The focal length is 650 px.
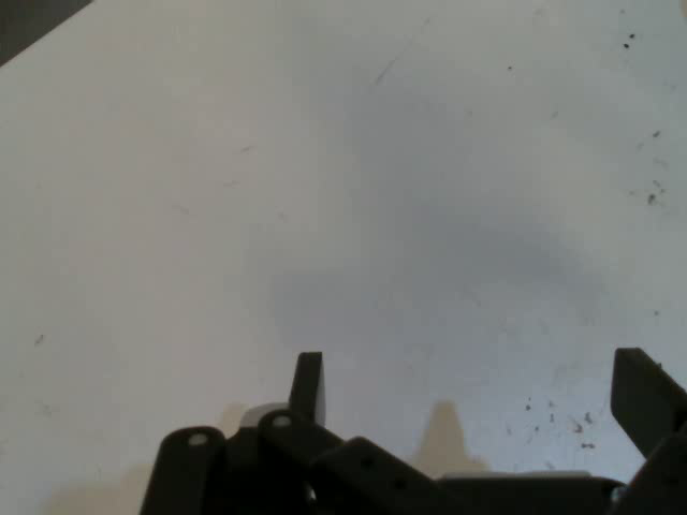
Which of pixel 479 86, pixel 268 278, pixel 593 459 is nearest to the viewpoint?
pixel 593 459

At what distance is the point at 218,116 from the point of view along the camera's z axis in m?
0.351

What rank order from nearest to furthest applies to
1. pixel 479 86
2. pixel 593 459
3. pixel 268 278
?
1. pixel 593 459
2. pixel 268 278
3. pixel 479 86

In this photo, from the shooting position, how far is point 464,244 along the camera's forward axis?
32.3 cm

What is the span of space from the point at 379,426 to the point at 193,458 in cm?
18.7

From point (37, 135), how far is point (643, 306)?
0.319 m

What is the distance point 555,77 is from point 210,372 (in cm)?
23.8

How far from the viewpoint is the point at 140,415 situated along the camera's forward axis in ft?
0.982

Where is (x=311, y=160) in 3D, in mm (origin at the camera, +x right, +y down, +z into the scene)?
(-17, -51, 341)

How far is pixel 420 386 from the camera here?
0.985ft

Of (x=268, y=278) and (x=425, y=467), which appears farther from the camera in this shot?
(x=268, y=278)

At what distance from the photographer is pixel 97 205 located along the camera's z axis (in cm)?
33.4

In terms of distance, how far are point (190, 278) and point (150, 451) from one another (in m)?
0.082

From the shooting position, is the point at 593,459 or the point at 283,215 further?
the point at 283,215

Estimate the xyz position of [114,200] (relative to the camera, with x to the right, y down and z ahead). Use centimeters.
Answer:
(-11.8, -3.0, 33.5)

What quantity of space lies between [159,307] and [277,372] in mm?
67

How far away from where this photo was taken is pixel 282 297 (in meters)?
0.316

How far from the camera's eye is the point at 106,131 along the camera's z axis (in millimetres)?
349

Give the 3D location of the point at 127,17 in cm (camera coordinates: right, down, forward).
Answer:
(-12.3, -13.7, 37.2)

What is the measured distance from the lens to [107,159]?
0.343 metres

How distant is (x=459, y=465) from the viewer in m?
0.289

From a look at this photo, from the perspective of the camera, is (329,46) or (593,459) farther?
(329,46)
